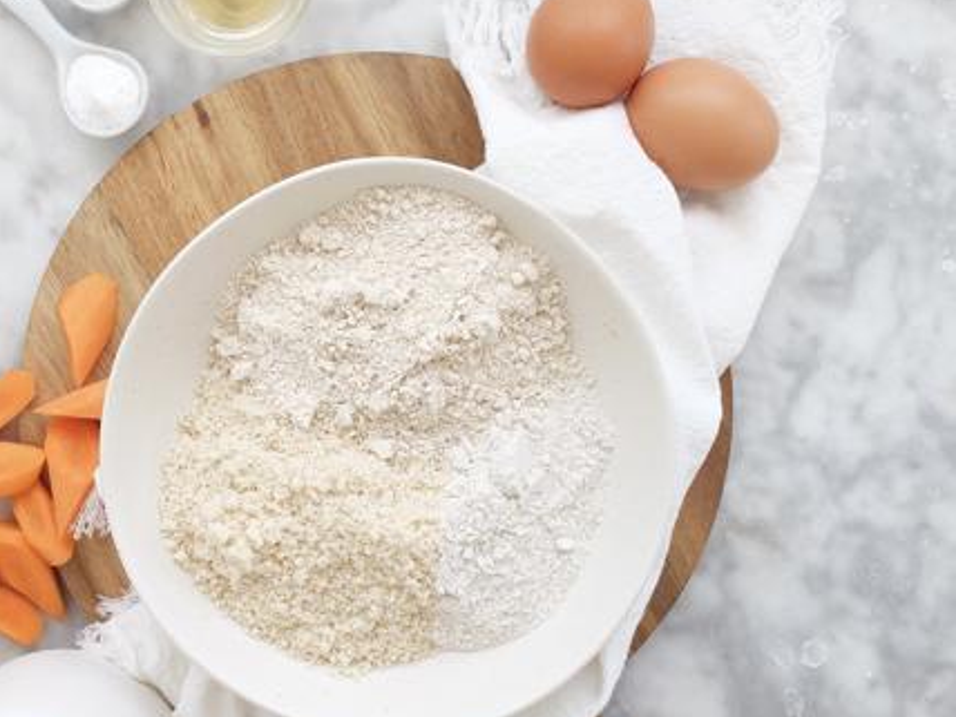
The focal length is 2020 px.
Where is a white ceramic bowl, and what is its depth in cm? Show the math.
Location: (434, 677)
Edge pixels: (121, 342), (631, 601)
Apparent span = √((631 - 121)² + (601 - 342)²) = 572 px
True span ≈ 19.8 cm
Distance = focal length × true span / apparent span = 2020 × 19.8 / 572 = 69.9 cm
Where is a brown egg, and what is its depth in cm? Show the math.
Location: (702, 123)
Edge pixels: (637, 83), (769, 164)
Apparent span = √((769 - 637)² + (164 - 83)²) = 155 px
True span ≈ 5.5 cm
Distance = focal length × true span / apparent span = 2020 × 5.5 / 155 = 71.7 cm
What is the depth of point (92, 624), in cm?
75.7
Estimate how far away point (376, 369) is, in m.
0.694
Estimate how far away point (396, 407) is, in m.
0.695
